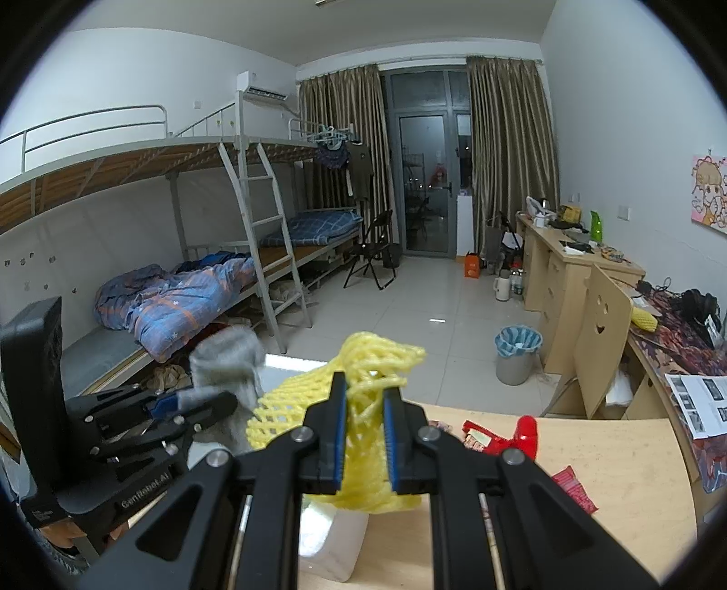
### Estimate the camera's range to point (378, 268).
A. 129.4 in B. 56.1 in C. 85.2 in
A

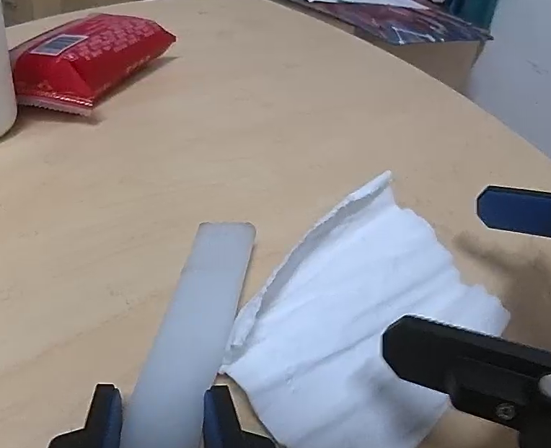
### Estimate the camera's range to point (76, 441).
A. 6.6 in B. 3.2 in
B

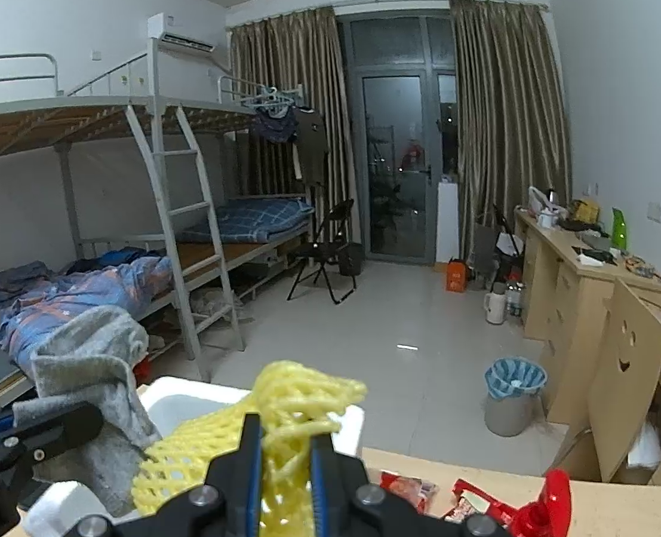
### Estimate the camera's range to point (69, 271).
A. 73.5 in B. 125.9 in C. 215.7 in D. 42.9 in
A

